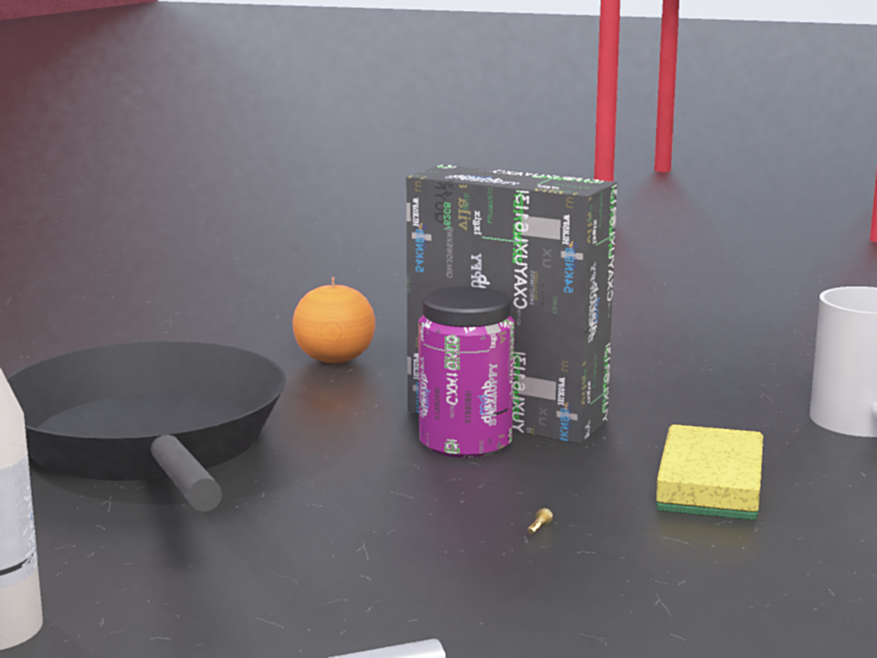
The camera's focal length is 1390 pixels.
From where the picture was taken, the box at (541, 277) is about 1.13 meters away.
Between the pan at (147, 406) and the bolt at (541, 520), the one more in the foreground is the bolt.
The sponge at (711, 472) has a depth from the camera of 1.03 meters.
The spot at pixel (129, 207) appears at a camera distance of 2.03 meters.
A string stretched from the box at (541, 277) to the sponge at (711, 472) would measure 0.22 meters.
